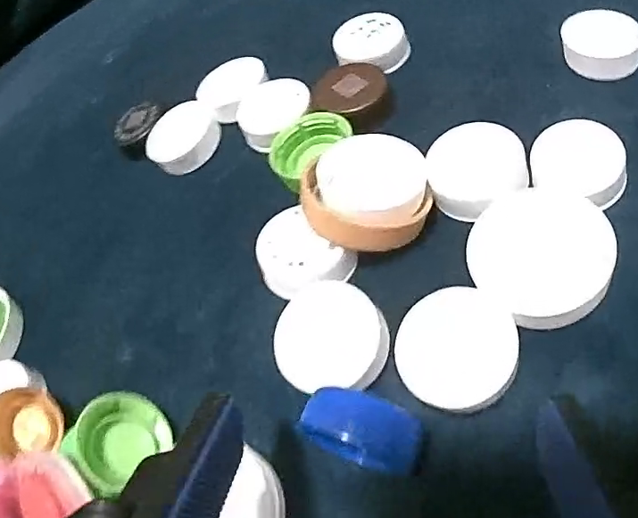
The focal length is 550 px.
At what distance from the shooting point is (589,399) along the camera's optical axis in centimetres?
12.1

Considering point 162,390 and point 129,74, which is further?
point 129,74

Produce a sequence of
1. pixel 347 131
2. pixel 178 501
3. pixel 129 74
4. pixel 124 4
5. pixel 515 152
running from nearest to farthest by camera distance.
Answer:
pixel 178 501
pixel 515 152
pixel 347 131
pixel 129 74
pixel 124 4

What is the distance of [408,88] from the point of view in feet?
0.65

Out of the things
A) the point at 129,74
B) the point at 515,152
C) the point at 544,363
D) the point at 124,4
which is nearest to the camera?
the point at 544,363

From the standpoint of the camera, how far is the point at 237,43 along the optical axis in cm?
25.2

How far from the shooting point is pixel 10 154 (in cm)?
27.7

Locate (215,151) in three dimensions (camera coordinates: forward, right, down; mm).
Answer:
(212, -41, -43)

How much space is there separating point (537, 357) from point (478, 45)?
130 millimetres

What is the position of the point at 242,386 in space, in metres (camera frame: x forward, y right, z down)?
(0.155, -0.023, 0.037)

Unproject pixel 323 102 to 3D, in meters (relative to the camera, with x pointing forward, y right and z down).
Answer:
(0.194, 0.001, -0.057)

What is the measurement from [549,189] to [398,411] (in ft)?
0.24

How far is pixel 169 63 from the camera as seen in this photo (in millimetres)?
263

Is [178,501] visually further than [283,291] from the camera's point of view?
No

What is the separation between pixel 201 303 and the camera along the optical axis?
6.93 inches

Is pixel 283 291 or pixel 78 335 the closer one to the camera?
pixel 283 291

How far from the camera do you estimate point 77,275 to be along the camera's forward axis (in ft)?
0.67

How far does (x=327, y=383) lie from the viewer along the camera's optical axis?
135 millimetres

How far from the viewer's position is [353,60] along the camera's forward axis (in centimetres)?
20.4

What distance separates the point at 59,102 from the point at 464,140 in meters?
0.24

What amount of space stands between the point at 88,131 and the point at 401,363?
0.21 m

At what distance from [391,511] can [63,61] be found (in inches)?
12.96

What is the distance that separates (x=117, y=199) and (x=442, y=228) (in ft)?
0.44
